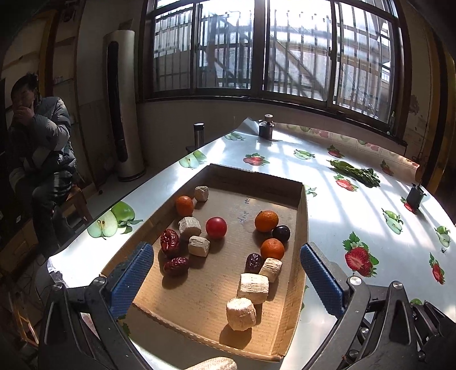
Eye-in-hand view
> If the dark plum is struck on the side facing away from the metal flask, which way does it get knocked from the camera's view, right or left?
left
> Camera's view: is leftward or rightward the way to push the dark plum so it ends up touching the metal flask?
leftward
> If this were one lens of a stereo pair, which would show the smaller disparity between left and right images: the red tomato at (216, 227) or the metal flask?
the metal flask
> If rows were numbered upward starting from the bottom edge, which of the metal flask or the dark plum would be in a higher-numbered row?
the metal flask
